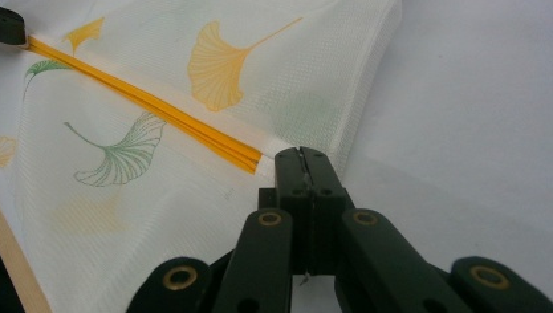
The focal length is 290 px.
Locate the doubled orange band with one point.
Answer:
(158, 113)

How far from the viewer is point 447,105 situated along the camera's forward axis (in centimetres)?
10.3

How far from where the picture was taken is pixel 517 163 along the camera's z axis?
3.53 inches

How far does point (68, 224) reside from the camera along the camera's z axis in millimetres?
149

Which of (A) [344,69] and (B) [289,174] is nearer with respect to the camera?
(B) [289,174]

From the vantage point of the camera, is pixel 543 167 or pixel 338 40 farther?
pixel 338 40

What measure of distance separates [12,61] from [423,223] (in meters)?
0.336

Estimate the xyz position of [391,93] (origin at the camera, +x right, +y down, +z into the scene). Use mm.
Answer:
(45, -24, 112)

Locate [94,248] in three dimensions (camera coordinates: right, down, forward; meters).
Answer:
(-0.085, 0.043, 0.133)

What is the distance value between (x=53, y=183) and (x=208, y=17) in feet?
0.445

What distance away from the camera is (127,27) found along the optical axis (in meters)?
0.204

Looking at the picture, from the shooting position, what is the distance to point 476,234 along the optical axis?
0.286 feet

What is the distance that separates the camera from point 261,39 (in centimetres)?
13.8

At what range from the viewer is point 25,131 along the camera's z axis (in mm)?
196

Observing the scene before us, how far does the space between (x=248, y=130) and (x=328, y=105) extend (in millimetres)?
33

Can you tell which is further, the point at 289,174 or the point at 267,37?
the point at 267,37

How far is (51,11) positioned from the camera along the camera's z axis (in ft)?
0.847

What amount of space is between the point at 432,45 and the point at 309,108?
57 millimetres
